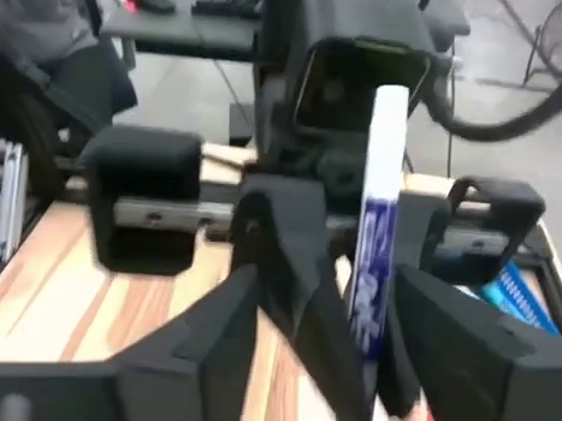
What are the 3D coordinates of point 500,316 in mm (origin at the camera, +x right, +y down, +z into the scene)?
(41, 20, 71)

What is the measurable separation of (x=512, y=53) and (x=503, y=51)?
0.064m

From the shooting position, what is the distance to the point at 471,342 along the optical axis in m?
0.068

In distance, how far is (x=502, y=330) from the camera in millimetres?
66

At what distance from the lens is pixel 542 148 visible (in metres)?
2.234

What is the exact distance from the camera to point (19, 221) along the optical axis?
528mm

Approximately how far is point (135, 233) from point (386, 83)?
0.385 feet

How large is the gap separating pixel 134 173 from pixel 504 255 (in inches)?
6.57

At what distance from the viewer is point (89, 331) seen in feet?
1.506

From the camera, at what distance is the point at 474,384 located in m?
0.067

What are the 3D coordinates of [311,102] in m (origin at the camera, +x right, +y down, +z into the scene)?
(0.012, -0.043, 0.157)

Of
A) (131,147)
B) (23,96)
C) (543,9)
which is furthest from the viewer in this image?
(543,9)

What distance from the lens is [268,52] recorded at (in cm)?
20.6

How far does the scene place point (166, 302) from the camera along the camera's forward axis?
0.490 meters

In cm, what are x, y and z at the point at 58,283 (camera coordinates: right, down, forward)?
(-28.2, 9.2, 49.8)

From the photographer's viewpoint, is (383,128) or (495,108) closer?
(383,128)

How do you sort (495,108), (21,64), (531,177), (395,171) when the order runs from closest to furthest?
(395,171) < (21,64) < (531,177) < (495,108)

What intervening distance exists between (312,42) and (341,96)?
2.5cm

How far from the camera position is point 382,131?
107 mm

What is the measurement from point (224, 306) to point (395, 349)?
57mm

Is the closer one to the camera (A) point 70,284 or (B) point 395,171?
(B) point 395,171

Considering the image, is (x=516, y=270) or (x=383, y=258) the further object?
(x=516, y=270)

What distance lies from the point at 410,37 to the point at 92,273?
0.495 m
